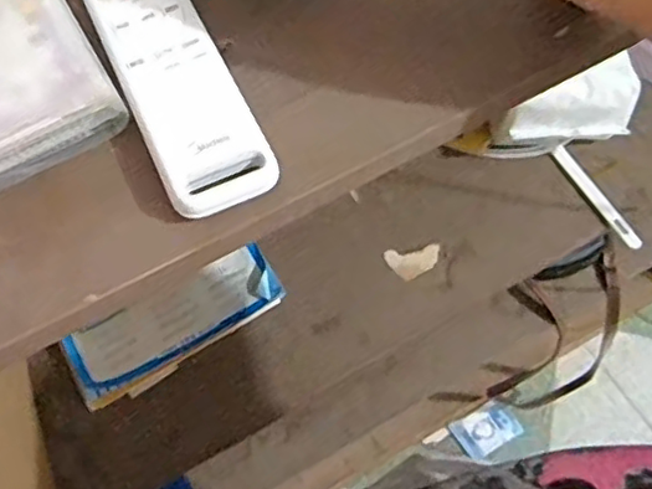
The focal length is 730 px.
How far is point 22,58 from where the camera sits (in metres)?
0.295

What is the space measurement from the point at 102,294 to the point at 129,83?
0.303ft

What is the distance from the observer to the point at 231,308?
2.065 ft

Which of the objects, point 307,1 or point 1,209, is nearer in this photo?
point 1,209

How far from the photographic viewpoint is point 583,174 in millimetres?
709

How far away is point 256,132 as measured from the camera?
29.7 centimetres

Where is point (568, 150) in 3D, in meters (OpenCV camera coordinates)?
(0.228, -0.091, 0.721)

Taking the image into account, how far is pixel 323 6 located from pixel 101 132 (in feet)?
0.408

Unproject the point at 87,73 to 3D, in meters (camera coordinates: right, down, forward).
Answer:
(-0.102, -0.073, 0.298)

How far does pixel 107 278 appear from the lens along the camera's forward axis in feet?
0.925

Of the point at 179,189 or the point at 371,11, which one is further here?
the point at 371,11

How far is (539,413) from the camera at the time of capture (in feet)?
4.749

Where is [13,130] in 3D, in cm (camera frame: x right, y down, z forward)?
(-13.0, -4.7, 28.8)

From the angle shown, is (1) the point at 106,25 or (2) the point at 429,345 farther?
(2) the point at 429,345

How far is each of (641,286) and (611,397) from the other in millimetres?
222

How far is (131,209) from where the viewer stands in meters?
0.295

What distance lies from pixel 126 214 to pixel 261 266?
353mm

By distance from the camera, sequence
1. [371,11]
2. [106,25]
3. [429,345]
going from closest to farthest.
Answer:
[106,25] < [371,11] < [429,345]

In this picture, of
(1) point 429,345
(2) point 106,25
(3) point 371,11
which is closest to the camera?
(2) point 106,25

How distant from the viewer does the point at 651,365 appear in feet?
4.926

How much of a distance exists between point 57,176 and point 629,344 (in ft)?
4.598

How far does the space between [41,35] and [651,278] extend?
1.409 m

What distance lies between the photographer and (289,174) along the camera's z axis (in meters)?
0.308
